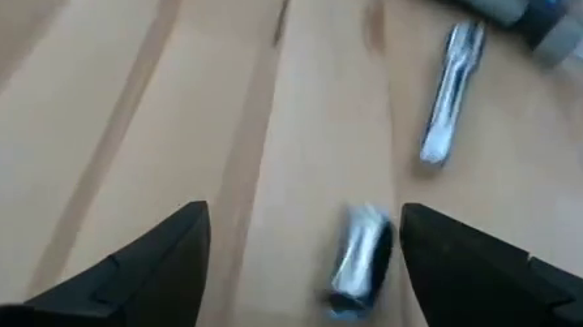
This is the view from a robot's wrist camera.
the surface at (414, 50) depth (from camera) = 7.0 inches
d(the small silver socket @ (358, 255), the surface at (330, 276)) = 0.4 inches
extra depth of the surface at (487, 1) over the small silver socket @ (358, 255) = 3.2 inches
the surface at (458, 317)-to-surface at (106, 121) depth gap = 1.8 inches
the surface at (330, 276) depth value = 4.5 inches
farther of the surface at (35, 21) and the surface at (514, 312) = the surface at (35, 21)
